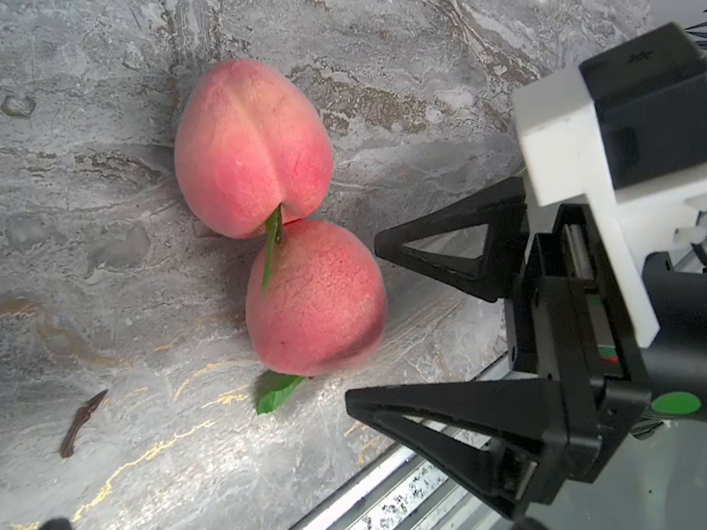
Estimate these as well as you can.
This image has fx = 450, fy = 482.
Confirm or deny: the big pink peach at pixel (253, 148) is wider than 10 centimeters. Write 1 for yes and 0 for no.
0
Need depth of the big pink peach at pixel (253, 148) from the camera.
About 19.0 centimeters.
